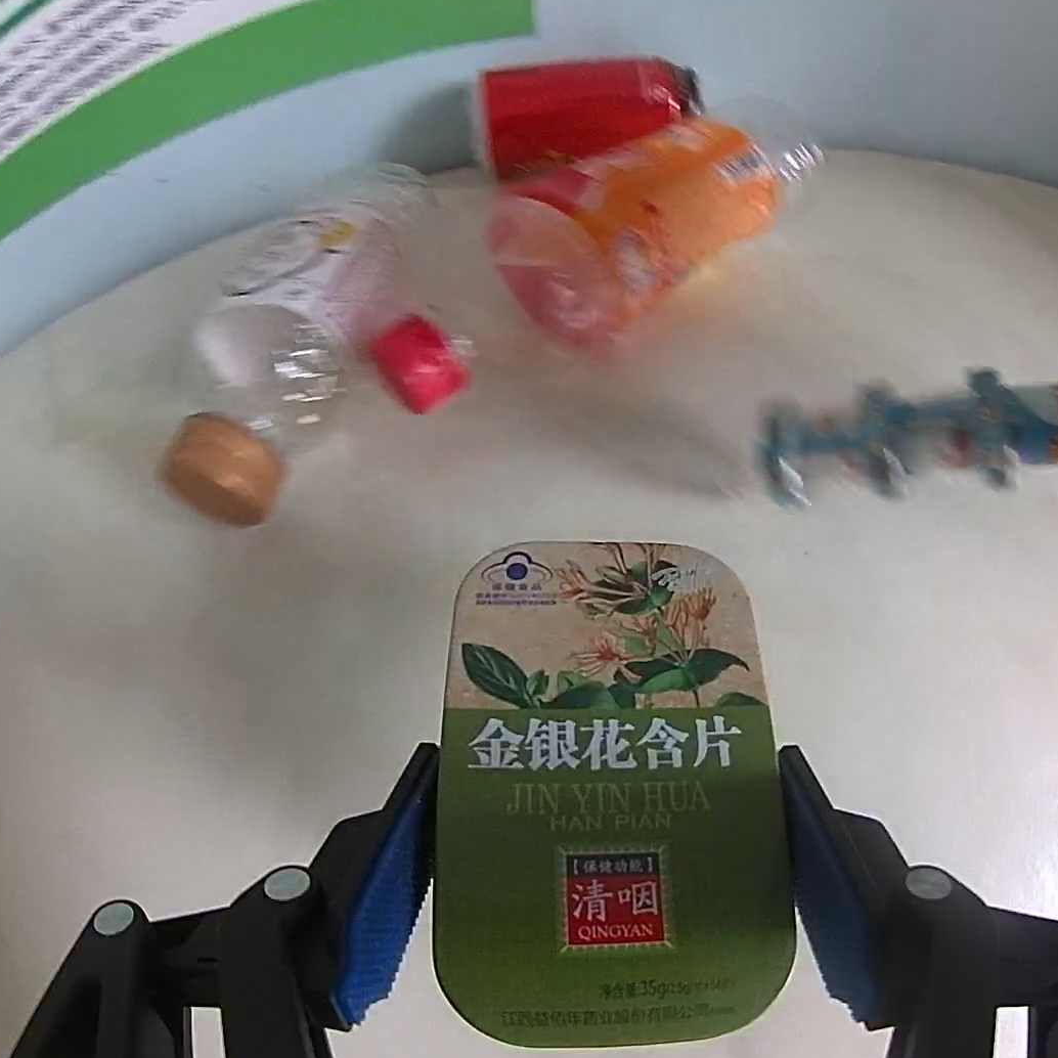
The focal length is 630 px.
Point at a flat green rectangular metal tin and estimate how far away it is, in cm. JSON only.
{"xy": [613, 813], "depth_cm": 9.9}
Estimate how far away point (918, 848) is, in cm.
15.5
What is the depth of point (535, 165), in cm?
24.9
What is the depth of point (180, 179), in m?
0.229
